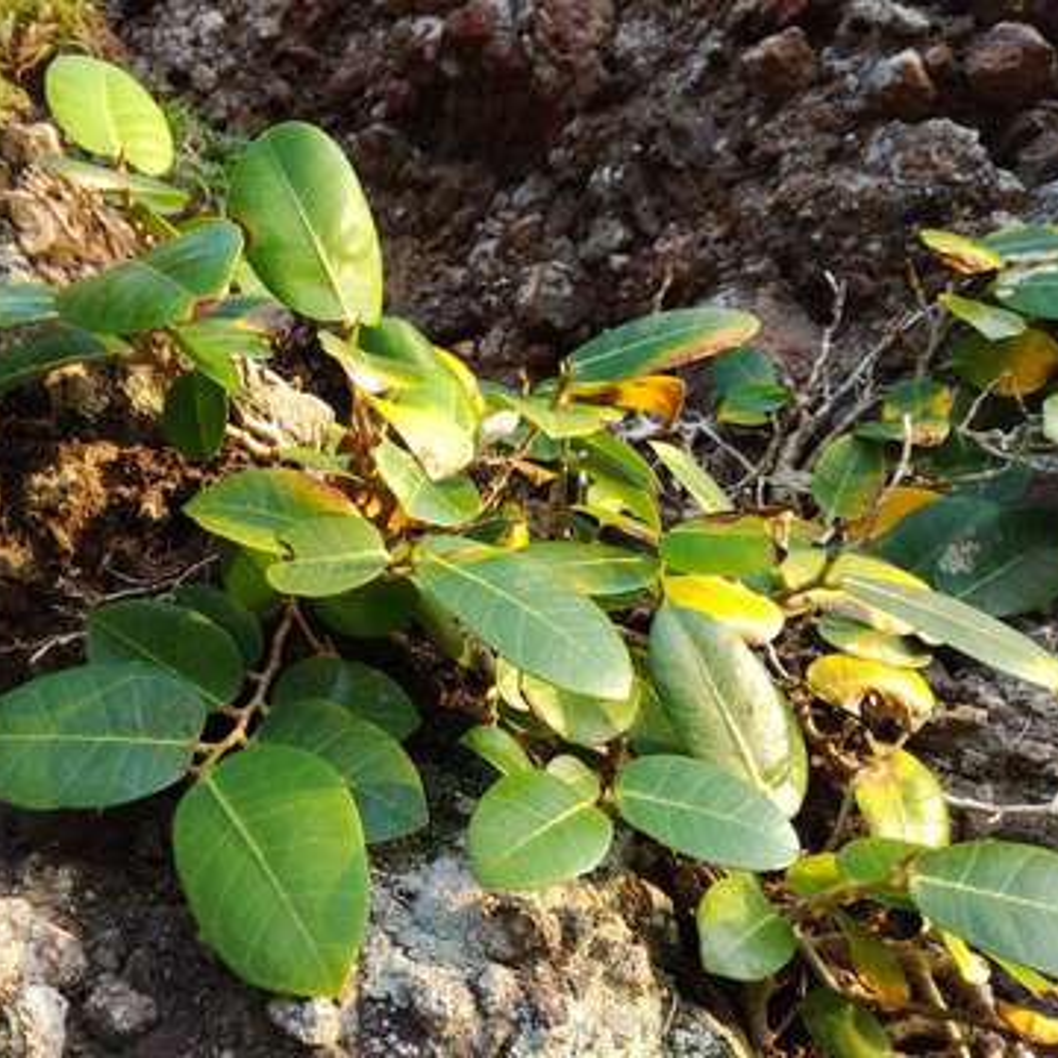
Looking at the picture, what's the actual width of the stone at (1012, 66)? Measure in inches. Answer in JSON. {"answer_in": 2.1}
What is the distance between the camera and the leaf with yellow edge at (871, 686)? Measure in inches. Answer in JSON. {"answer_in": 24.1}
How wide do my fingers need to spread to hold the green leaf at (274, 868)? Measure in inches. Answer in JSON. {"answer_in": 2.4}
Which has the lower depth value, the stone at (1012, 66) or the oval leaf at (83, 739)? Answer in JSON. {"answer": "oval leaf"}
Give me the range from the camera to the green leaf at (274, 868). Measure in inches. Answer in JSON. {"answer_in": 19.2}
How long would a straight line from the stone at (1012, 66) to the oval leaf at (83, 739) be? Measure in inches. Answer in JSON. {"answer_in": 28.0}
